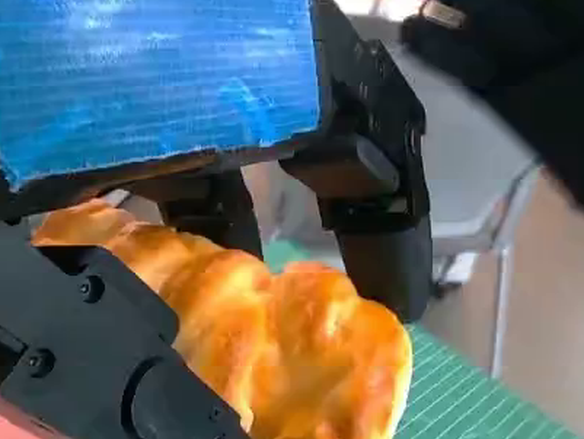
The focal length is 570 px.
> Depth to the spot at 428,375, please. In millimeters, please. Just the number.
405
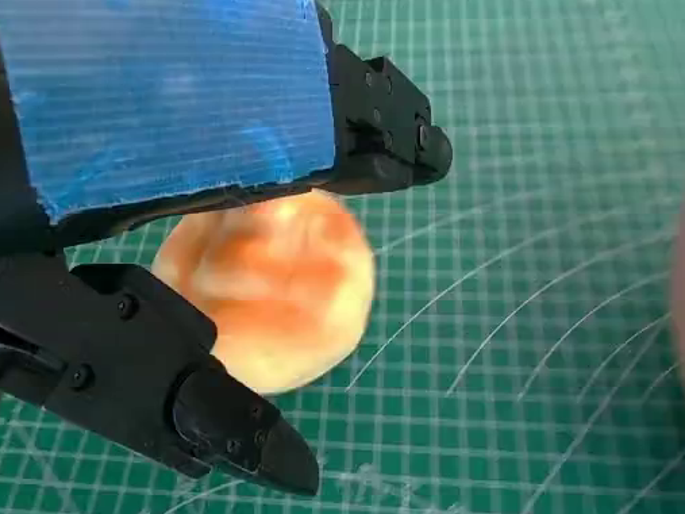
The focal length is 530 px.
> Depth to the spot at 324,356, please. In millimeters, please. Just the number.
172
